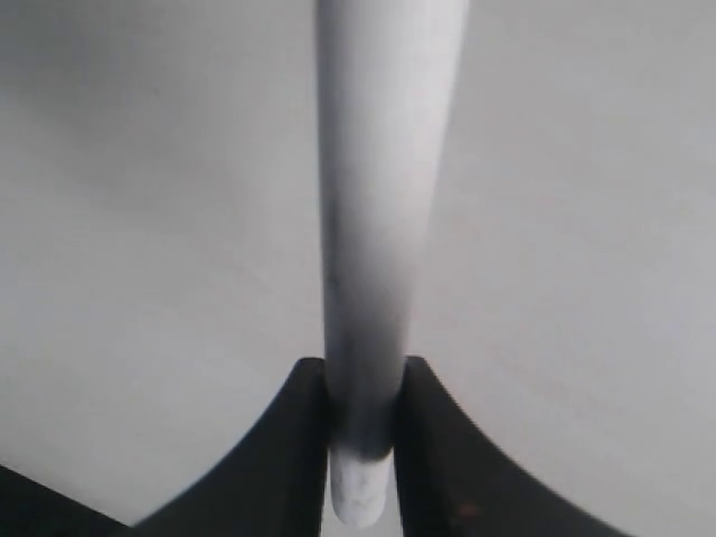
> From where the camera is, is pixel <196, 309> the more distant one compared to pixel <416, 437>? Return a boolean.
True
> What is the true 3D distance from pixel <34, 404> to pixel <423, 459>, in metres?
Roughly 0.27 meters
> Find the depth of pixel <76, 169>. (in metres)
Roughly 0.21 meters
